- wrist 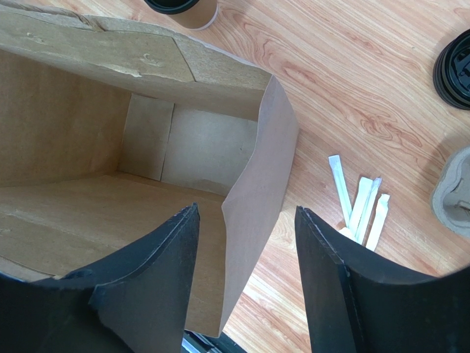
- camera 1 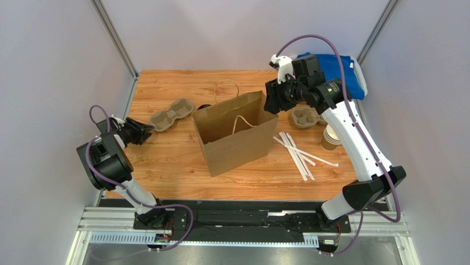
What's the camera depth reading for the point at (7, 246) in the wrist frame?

About 188 mm from the camera.

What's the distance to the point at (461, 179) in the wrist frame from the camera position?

Roughly 368 mm from the viewpoint.

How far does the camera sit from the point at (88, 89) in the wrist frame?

Roughly 393 mm from the viewpoint.

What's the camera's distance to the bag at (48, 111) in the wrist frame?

Roughly 344 mm.

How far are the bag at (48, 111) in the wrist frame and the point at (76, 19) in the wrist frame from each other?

Just about 233 mm.

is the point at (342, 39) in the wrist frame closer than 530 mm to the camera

yes

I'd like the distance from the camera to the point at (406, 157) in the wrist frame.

The depth is 402 mm.

